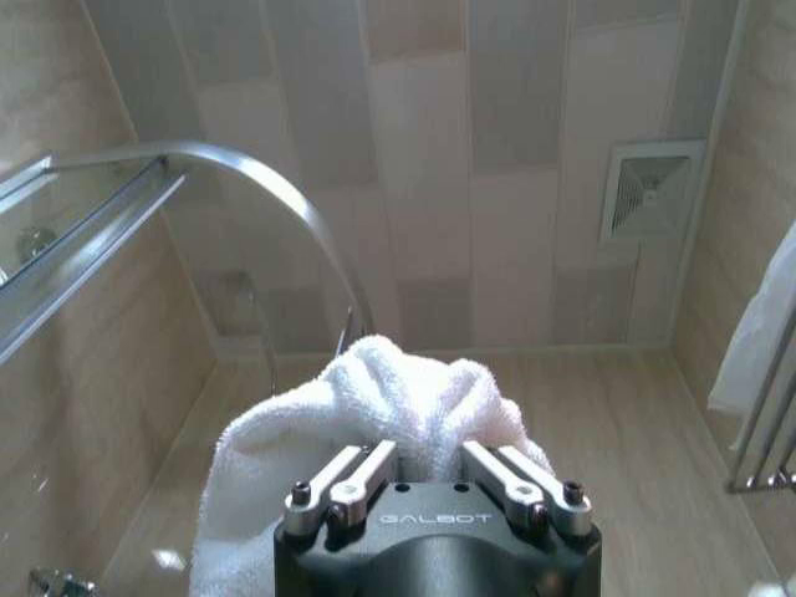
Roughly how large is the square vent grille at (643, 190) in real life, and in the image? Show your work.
Real size ≈ 28.8 cm
Opposite edges: (607, 186), (692, 196)
Size in pixels = √((692 − 607)² + (196 − 186)²) = 86 px
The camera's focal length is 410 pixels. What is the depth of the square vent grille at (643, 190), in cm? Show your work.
Distance from the camera = focal length × real size / size in pixels = 410 × 28.8 / 86 = 137.3 cm
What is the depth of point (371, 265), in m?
1.65
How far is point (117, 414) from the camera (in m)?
1.40
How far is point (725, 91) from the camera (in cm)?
123.6
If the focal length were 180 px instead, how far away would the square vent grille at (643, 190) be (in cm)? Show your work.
Distance from the camera = focal length × real size / size in pixels = 180 × 28.8 / 86 = 60.3 cm
